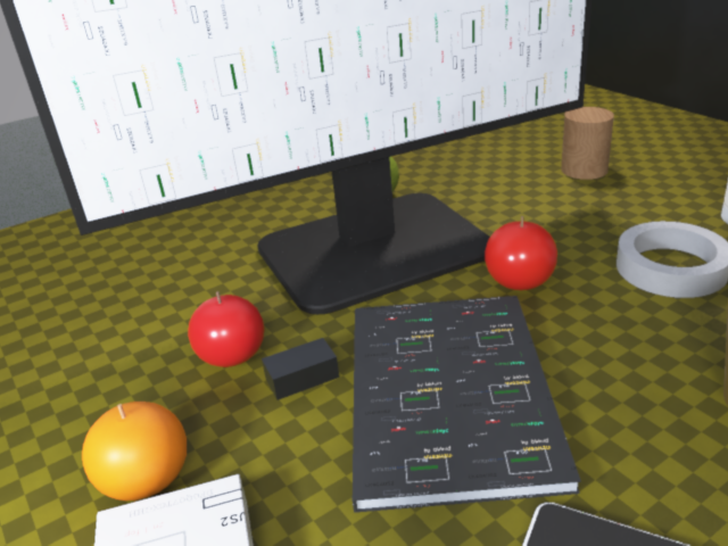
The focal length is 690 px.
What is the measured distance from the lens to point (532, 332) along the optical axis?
23.39 inches

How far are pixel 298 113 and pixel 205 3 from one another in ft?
0.395

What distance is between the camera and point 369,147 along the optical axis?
67.6 centimetres

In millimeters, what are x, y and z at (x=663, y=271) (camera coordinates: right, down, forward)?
(273, -2, 614)

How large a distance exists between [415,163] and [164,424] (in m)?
0.565

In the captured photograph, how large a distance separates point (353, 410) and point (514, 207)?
36.9 centimetres

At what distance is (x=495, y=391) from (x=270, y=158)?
0.294 metres

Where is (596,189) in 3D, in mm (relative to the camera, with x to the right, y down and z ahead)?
(281, -101, 819)

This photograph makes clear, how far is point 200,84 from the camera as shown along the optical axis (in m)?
0.583

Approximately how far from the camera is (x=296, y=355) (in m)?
0.563

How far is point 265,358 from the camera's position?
563 mm

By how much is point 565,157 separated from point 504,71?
7.66 inches

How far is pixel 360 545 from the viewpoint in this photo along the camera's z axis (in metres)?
0.430

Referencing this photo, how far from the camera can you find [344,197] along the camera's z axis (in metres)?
0.701

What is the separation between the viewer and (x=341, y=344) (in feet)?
1.988

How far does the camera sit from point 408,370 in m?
0.549

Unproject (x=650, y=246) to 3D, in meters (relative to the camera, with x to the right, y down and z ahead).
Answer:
(0.292, -0.027, 0.690)

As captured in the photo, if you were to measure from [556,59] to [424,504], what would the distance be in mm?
495
